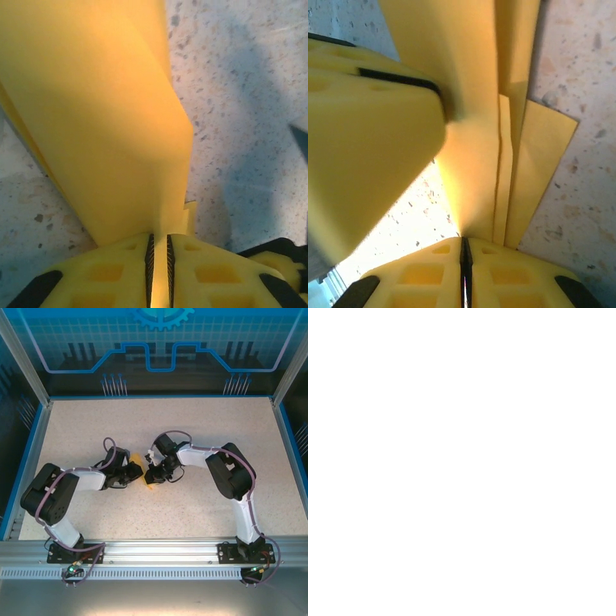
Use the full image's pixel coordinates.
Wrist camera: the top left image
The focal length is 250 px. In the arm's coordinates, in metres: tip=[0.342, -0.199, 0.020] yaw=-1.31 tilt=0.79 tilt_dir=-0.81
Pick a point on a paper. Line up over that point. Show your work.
Paper: pixel (99, 115)
Where the gripper would land: (160, 244)
Error right in the picture: about -0.026 m
Error up in the picture: about 0.047 m
Picture right, in the arm's axes = (cos(yaw), sin(yaw)) = (cos(-1.31), sin(-1.31)) = (0.258, -0.966)
Picture up, in the arm's axes = (-sin(yaw), cos(yaw)) = (0.966, 0.258)
Move = error right * picture right + error up * picture up = -0.026 * (0.258, -0.966) + 0.047 * (0.966, 0.258) = (0.039, 0.037) m
New position = tip + move = (0.342, -0.199) + (0.039, 0.037) = (0.381, -0.162) m
Distance to move = sqrt(0.039^2 + 0.037^2) = 0.054 m
Lined up to begin with (within 0.02 m)? 0.054 >= 0.02, so no
